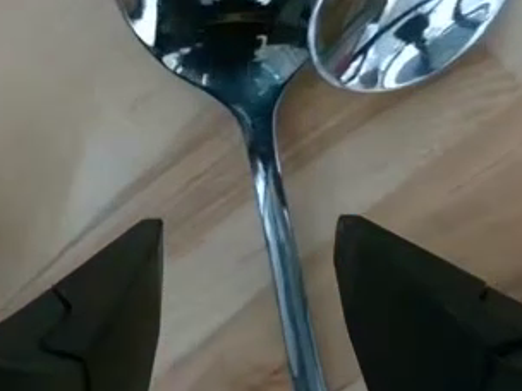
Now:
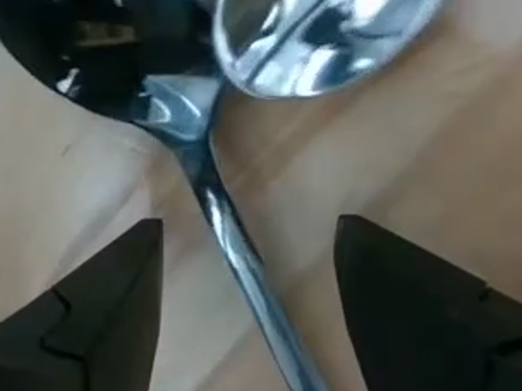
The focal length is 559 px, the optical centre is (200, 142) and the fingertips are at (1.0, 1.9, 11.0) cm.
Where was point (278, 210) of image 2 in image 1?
[311, 188]
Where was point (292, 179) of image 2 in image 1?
[327, 164]
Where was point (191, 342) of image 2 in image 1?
[202, 299]
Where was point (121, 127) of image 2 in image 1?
[190, 94]
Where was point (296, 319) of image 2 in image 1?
[307, 288]
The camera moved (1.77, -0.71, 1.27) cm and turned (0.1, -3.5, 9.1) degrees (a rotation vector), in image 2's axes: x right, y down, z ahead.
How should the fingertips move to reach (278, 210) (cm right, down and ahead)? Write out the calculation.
Same point in image 1: (311, 188)
Lens distortion: small
Corrected for the turn = (311, 188) rotated by (-0.1, 3.5, -9.1) degrees = (353, 169)
Parallax in x = 353 - 278 = 75 px
Pixels from centre = 353 - 200 = 153 px
Depth = (focal length * move right - pixels from centre * move ahead) / parallax = (559 * 1.77 - 153 * 1.27) / 75 = (989.43 - 194.31) / 75 = 795.12 / 75 = 10.6 cm
Right of the camera = (x - centre x) * depth / focal length = (278 - 200) * 10.6 / 559 = 1.5 cm
Down from the camera = (y - centre y) * depth / focal length = (210 - 142) * 10.6 / 559 = 1.3 cm
Offset = (right, down, depth) - fingertips = (1.5, 1.3, 10.6) - (1.0, 1.9, 11.0) = (0.5, -0.6, -0.4) cm
Would closing now pinch that exact spot? yes
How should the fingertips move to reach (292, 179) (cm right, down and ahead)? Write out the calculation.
Same point in image 1: (327, 164)
Lens distortion: small
Corrected for the turn = (327, 164) rotated by (-0.1, 3.5, -9.1) degrees = (365, 142)
Parallax in x = 365 - 292 = 73 px
Pixels from centre = 365 - 200 = 165 px
Depth = (focal length * move right - pixels from centre * move ahead) / parallax = (559 * 1.77 - 165 * 1.27) / 73 = (989.43 - 209.55) / 73 = 779.88 / 73 = 10.7 cm
Right of the camera = (x - centre x) * depth / focal length = (292 - 200) * 10.7 / 559 = 1.8 cm
Down from the camera = (y - centre y) * depth / focal length = (179 - 142) * 10.7 / 559 = 0.7 cm
Offset = (right, down, depth) - fingertips = (1.8, 0.7, 10.7) - (1.0, 1.9, 11.0) = (0.8, -1.2, -0.3) cm
Would closing now pinch that exact spot? maybe
